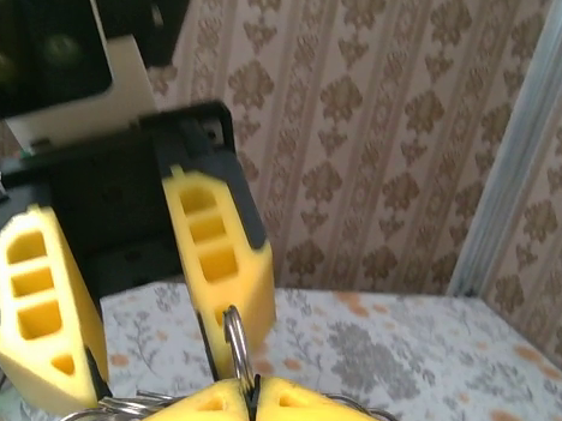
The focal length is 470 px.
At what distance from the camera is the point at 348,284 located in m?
0.857

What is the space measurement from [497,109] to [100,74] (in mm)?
786

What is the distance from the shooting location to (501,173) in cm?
82.2

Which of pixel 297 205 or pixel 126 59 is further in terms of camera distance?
pixel 297 205

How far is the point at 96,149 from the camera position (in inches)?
6.15

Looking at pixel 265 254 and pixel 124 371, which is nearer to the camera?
pixel 265 254

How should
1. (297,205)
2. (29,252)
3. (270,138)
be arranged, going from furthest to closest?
(297,205), (270,138), (29,252)

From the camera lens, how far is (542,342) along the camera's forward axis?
0.751 meters

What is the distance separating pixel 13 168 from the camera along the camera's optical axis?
0.148m

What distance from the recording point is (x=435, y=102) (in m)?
0.763

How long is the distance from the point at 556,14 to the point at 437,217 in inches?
13.93

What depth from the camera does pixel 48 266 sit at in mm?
129

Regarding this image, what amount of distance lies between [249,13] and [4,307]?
0.608 metres

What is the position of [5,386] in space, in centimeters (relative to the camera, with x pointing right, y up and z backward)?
(-27.3, -17.5, -43.7)

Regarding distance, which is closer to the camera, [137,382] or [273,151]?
[137,382]

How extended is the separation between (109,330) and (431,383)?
39.9 cm

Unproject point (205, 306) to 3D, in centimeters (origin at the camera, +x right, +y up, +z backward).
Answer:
(-2.0, -2.6, -12.5)

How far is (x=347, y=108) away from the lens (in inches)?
28.87

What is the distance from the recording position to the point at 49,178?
0.153 meters

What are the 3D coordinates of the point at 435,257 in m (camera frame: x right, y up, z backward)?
(0.281, -0.086, -0.879)

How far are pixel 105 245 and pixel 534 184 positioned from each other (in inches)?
30.96

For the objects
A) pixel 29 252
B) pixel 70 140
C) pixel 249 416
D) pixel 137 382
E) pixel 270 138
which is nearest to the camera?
pixel 249 416

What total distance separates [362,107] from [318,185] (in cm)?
13.8
